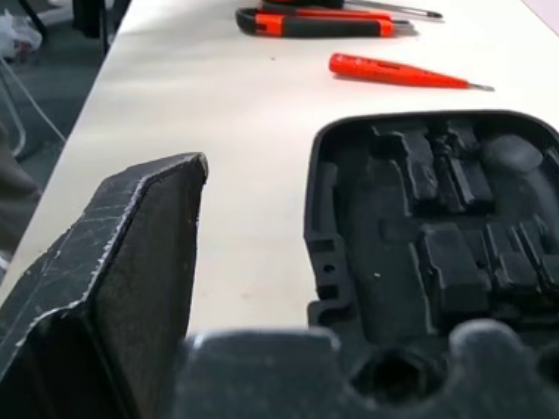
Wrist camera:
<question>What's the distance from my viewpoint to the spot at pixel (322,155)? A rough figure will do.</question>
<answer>Approximately 12 inches.</answer>
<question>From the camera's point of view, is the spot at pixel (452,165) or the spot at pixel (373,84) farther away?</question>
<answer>Looks like the spot at pixel (373,84).</answer>
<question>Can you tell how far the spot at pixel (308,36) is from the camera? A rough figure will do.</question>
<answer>It's 19 inches away.</answer>
